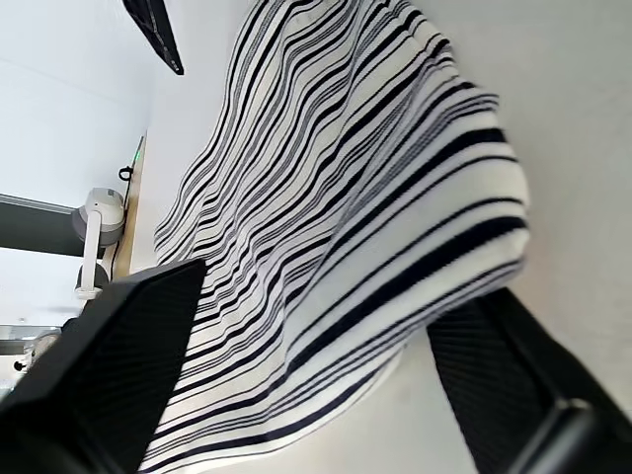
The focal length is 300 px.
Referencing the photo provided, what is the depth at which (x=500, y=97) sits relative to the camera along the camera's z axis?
0.09 metres

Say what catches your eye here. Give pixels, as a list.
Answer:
- T-shirt (355,208)

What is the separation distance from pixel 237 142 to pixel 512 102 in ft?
0.63

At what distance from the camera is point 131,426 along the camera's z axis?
0.201ft

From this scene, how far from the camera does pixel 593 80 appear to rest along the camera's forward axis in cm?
7.7

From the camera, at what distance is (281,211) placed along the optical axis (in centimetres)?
17.1

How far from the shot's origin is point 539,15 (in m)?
0.09

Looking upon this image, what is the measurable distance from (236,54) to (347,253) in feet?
0.73

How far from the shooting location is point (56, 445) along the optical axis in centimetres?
4.6

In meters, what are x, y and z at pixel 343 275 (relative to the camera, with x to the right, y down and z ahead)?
(0.010, 0.008, 0.112)

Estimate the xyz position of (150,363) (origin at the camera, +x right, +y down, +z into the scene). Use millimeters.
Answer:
(-38, 25, 68)

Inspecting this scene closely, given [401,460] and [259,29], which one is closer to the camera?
[401,460]

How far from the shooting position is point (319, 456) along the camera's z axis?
0.403 ft

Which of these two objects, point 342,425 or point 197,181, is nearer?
point 342,425

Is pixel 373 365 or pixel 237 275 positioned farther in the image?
pixel 237 275

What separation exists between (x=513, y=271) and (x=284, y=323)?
99 mm

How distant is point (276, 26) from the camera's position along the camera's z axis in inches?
7.74
